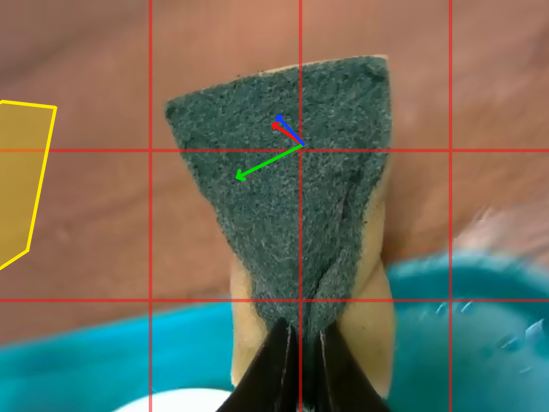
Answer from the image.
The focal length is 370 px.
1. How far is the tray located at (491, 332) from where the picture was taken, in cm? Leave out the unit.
13.3
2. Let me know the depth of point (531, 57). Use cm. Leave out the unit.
16.6
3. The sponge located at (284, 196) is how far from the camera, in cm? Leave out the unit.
9.9
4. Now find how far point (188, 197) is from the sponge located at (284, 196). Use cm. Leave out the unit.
12.9
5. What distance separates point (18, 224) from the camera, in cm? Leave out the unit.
26.6
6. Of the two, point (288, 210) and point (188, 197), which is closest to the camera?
point (288, 210)
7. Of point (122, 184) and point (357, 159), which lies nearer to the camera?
point (357, 159)
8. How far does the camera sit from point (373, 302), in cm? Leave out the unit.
10.2
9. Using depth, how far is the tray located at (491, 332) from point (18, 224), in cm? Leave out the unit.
29.0
